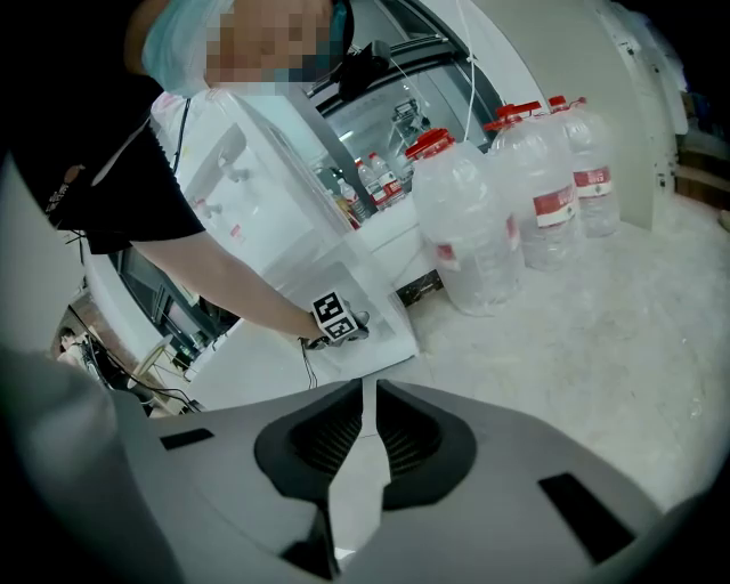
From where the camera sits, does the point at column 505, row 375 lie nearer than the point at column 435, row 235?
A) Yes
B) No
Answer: A)
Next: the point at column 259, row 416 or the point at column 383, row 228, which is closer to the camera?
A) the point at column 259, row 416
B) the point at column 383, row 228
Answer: A)
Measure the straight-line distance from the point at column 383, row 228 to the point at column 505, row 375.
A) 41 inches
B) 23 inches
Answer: B)
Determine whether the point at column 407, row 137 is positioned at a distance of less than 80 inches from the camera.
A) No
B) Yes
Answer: B)
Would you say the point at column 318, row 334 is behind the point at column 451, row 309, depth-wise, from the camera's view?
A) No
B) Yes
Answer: A)
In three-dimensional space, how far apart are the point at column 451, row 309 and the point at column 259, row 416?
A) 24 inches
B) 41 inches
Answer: A)
